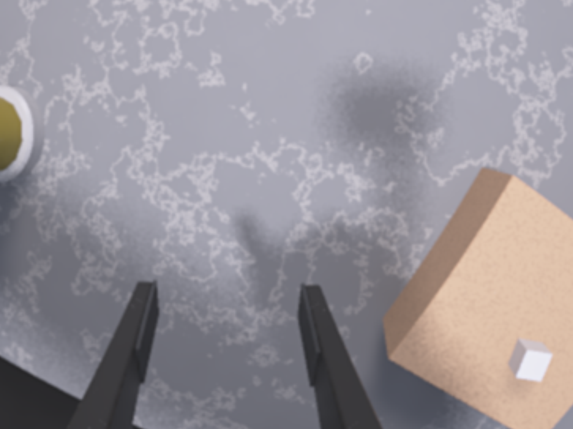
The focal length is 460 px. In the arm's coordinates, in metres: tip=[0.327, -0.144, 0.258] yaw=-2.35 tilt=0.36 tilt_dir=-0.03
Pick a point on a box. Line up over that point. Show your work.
Box: at (507, 297)
Spot straight below the gripper: (291, 215)
Error right in the picture ≈ 0.148 m
Error up in the picture ≈ -0.030 m
Picture right, in the arm's axes = (cos(yaw), sin(yaw)) = (cos(-2.35), sin(-2.35)) = (-0.703, -0.711)
Picture up, in the arm's axes = (-sin(yaw), cos(yaw)) = (0.711, -0.703)
Move = error right * picture right + error up * picture up = 0.148 * (-0.703, -0.711) + (-0.030) * (0.711, -0.703) = (-0.125, -0.084) m
New position = tip + move = (0.327, -0.144) + (-0.125, -0.084) = (0.202, -0.228) m
Distance to move = sqrt((-0.125)^2 + (-0.084)^2) = 0.151 m
Already lined up (within 0.02 m)? 0.151 >= 0.02, so no
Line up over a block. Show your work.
Block: at (529, 360)
Spot straight below the gripper: (291, 215)
Error right in the picture ≈ 0.164 m
Error up in the picture ≈ -0.064 m
Picture right, in the arm's axes = (cos(yaw), sin(yaw)) = (cos(-2.35), sin(-2.35)) = (-0.703, -0.711)
Picture up, in the arm's axes = (-sin(yaw), cos(yaw)) = (0.711, -0.703)
Move = error right * picture right + error up * picture up = 0.164 * (-0.703, -0.711) + (-0.064) * (0.711, -0.703) = (-0.161, -0.072) m
New position = tip + move = (0.327, -0.144) + (-0.161, -0.072) = (0.166, -0.216) m
Distance to move = sqrt((-0.161)^2 + (-0.072)^2) = 0.176 m
Already lined up (within 0.02 m)? 0.176 >= 0.02, so no
